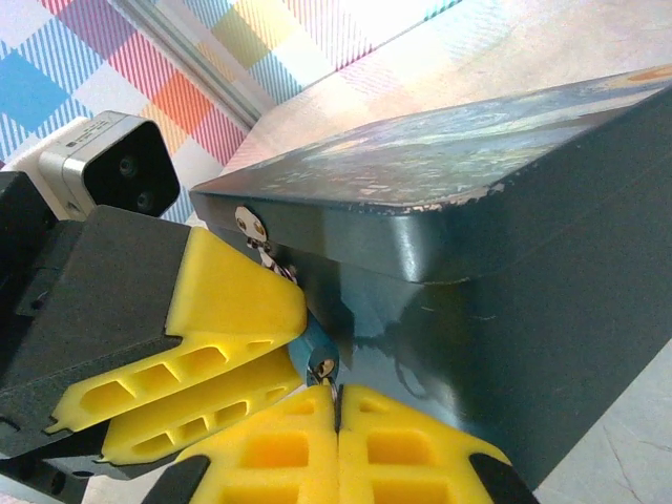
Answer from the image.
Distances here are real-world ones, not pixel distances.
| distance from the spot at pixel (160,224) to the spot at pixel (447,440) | 0.09 m |
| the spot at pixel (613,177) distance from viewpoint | 0.08 m |
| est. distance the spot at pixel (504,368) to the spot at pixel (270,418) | 0.05 m |
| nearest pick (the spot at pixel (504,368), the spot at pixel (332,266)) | the spot at pixel (504,368) |
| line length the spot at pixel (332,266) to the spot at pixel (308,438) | 0.05 m |
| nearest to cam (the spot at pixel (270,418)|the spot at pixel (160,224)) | the spot at pixel (270,418) |
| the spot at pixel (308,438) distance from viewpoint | 0.07 m |
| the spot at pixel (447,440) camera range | 0.07 m |
